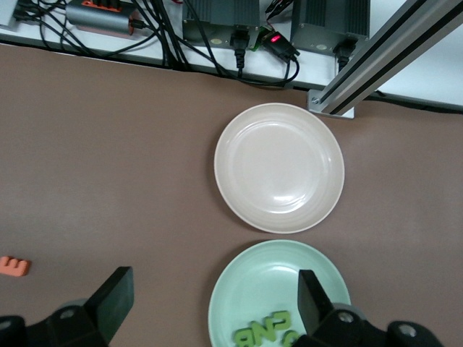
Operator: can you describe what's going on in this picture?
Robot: two round plates, one whitish and one mint green, sit on a brown surface, with some green letters on the mint one and a small orange piece off to the left. black gripper fingers reach in from the bottom. along the top there are black cables, dark electronic boxes and a metal beam.
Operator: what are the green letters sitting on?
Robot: the mint green plate
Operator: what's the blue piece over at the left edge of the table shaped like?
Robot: it's orange, not blue, and looks like a letter
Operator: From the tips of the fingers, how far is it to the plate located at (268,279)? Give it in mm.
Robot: approximately 258 mm
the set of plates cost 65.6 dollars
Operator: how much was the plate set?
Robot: the plate set cost 65.6 dollars.
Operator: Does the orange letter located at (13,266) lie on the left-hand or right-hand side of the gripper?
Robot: left
